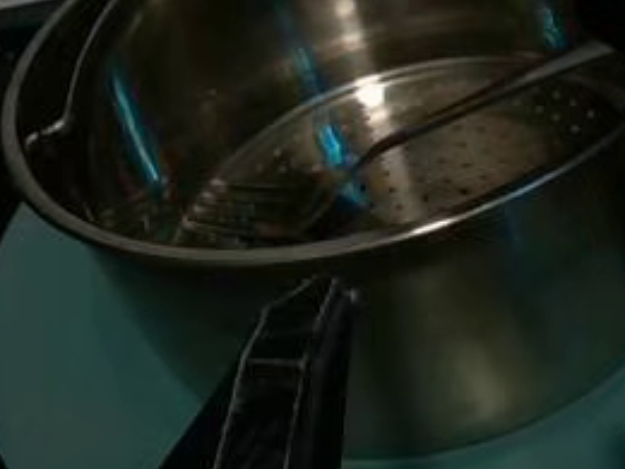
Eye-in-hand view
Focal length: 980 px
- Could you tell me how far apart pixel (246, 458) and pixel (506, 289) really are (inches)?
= 3.3
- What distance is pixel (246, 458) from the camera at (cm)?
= 7.7
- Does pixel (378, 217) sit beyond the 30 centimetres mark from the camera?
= no
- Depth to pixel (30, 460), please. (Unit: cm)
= 20.1
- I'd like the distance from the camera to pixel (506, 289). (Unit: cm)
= 15.3
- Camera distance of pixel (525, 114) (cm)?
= 23.0
